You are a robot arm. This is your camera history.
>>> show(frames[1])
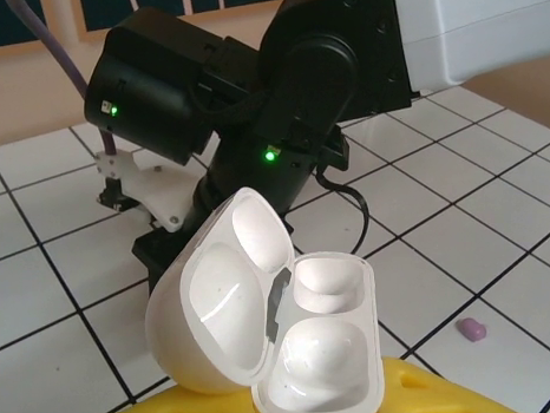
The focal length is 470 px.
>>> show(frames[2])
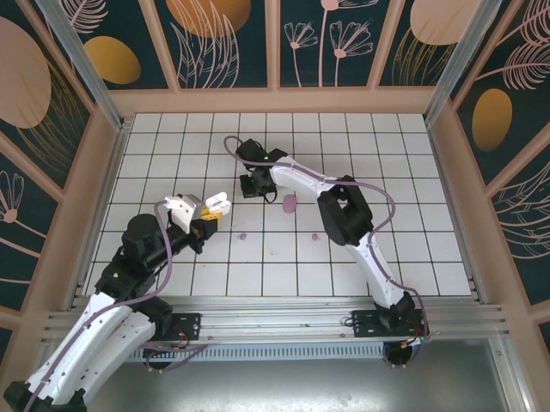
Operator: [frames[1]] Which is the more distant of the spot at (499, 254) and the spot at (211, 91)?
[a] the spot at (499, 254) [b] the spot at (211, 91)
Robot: a
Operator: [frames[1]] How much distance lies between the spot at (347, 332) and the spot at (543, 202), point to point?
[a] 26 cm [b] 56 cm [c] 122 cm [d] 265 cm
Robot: b
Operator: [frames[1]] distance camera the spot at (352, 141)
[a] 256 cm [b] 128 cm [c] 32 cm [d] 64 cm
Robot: d
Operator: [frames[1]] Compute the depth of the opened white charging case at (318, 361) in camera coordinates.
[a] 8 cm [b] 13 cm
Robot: a
